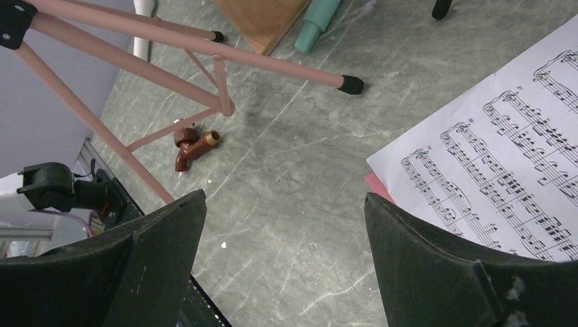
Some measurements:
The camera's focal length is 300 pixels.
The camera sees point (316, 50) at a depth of 15.4 in.
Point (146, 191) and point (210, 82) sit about 10.0 in from each other.
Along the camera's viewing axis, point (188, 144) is 19.2 in out.
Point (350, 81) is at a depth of 12.7 in.
